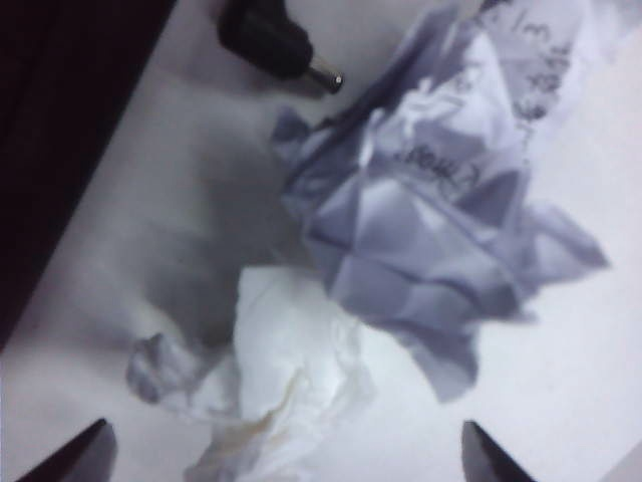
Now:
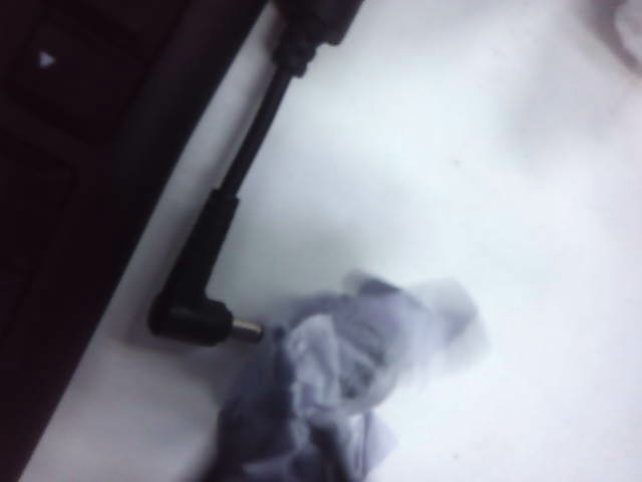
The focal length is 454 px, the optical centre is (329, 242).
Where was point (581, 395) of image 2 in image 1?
out of view
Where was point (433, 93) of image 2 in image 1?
out of view
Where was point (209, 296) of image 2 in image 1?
[289, 16]
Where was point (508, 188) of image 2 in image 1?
out of view
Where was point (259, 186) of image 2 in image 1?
out of view
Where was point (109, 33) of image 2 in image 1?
out of view
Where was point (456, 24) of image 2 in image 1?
out of view
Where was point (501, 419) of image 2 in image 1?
[600, 213]
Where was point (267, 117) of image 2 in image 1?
out of view
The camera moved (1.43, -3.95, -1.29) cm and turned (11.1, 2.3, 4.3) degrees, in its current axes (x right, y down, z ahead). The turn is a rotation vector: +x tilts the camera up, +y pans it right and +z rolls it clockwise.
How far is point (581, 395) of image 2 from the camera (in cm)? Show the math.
Match in image 1: out of view, so can't triangulate
Depth by eye ≈ 13.2 cm
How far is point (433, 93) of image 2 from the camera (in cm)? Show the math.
Match in image 1: out of view, so can't triangulate
Depth by eye ≈ 11.2 cm
